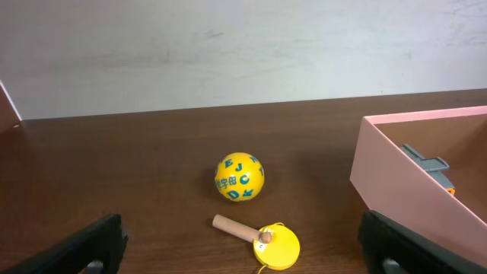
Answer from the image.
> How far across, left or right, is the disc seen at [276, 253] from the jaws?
Relative to the jaws, the side-to-side position of the disc seen at [276, 253] is 3.4 centimeters right.
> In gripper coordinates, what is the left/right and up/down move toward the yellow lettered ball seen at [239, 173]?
Aligning the claw with the yellow lettered ball seen at [239, 173] in the gripper frame takes 0.7 centimeters left and 11.1 centimeters down.
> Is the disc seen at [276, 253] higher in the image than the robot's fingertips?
No.
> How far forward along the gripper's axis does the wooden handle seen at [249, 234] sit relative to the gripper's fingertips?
To be level with the wooden handle seen at [249, 234], the gripper must still advance 12.8 centimeters.
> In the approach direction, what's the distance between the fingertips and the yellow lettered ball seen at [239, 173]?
Moving straight along its axis, the tool tip reaches the level of the yellow lettered ball seen at [239, 173] after 19.6 centimeters.
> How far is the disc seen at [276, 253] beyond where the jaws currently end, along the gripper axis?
Looking down the gripper's axis, the fingertips are behind the disc seen at [276, 253] by 10.6 centimeters.
